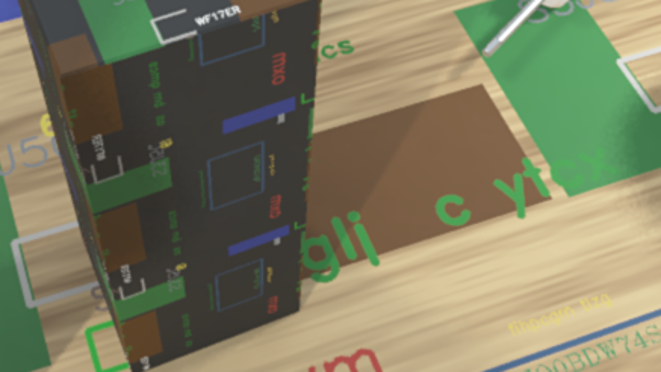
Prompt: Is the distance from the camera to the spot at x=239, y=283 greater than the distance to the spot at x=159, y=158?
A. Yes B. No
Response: A.

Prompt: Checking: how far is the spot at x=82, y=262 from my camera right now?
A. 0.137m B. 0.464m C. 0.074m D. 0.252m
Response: B.

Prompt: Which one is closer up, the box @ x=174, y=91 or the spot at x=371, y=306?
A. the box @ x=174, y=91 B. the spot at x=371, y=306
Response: A.

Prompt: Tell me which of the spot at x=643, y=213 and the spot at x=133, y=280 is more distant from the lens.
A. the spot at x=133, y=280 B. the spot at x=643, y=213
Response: B.

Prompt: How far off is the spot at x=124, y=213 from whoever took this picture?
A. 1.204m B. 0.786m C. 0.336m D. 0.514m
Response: C.

